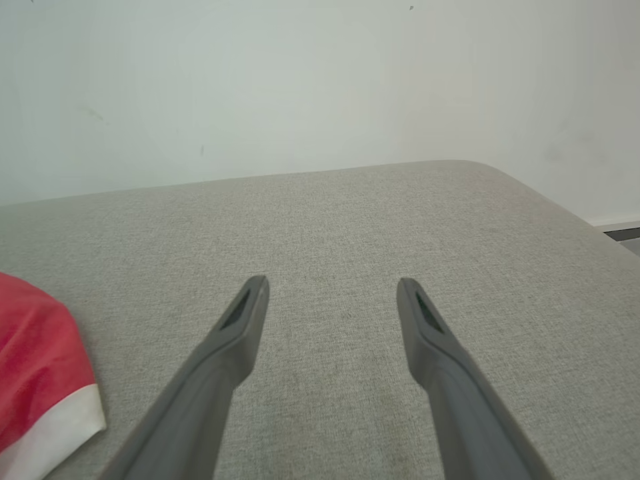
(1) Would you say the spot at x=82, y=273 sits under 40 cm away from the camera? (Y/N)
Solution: Y
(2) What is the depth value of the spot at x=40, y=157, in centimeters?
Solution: 55.2 cm, roughly.
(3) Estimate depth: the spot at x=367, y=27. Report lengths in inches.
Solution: About 20.0 in.
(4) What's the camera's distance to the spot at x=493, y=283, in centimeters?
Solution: It's 23.3 cm away.
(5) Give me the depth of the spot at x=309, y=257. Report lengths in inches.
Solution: 10.2 in or so.
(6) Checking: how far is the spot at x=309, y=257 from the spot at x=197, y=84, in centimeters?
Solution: The distance is about 41.5 cm.
